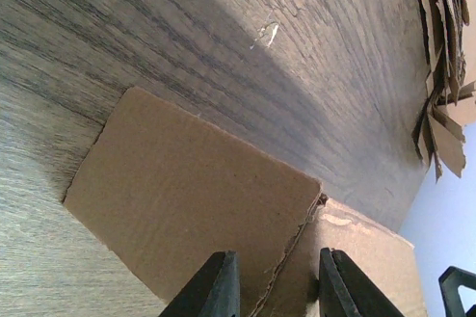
Prompt: is it lined up with the box at (169, 189) within 0.02 metres or not
Response: Nope.

Prompt: Looking down the gripper's axis, how far ahead of the tips is the box at (169, 189) in m?
Response: 0.027

